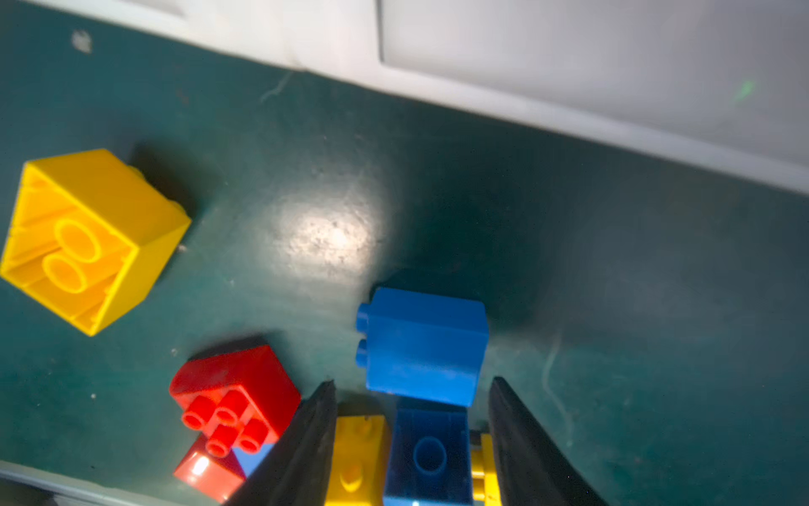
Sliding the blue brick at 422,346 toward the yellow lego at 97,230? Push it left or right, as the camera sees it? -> left
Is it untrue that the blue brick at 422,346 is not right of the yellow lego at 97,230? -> yes
